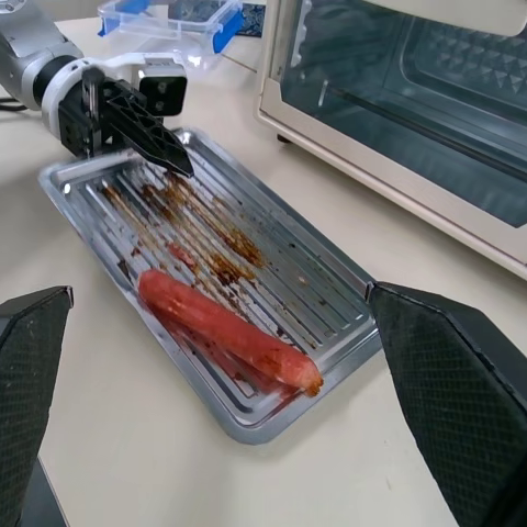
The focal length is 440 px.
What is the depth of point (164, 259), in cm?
28.8
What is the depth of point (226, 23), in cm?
56.6
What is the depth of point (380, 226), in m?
0.346
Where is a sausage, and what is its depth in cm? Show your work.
Position in the image: (172, 301)
Opposite edges: (139, 283), (322, 382)
Size in the image = √((322 − 139)² + (382 − 283)²) = 208 px
Physical size ≈ 11.4 cm
Distance from the camera = focal length × physical size ÷ size in the image = 440 × 11.4 ÷ 208 = 24.1 cm
